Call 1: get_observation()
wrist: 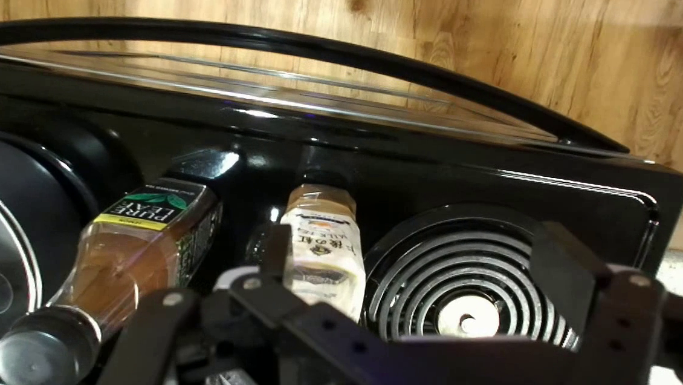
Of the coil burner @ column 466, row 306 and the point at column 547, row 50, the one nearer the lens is the coil burner @ column 466, row 306.
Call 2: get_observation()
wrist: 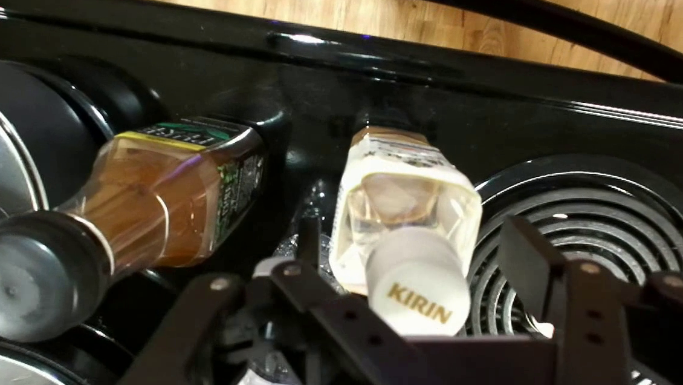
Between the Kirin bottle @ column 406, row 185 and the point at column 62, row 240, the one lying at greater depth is the Kirin bottle @ column 406, row 185.
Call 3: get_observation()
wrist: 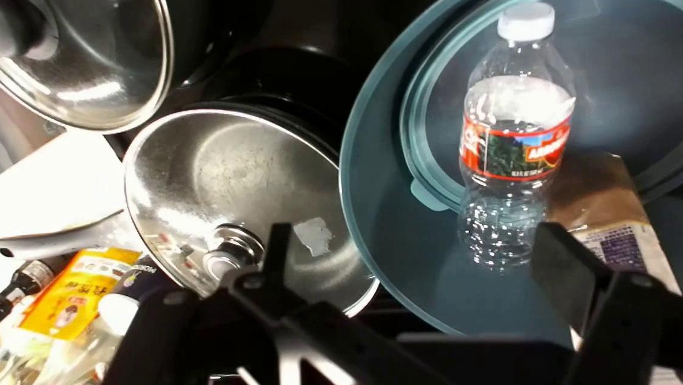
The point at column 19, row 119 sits 54.2 cm from the camera.
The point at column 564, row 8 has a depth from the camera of 28.3 cm.
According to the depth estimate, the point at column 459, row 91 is 33.6 cm from the camera.
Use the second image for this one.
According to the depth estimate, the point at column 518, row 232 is 15.0 cm from the camera.
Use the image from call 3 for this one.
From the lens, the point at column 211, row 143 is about 45.0 cm away.
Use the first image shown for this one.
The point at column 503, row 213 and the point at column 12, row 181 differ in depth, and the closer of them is the point at column 12, row 181.
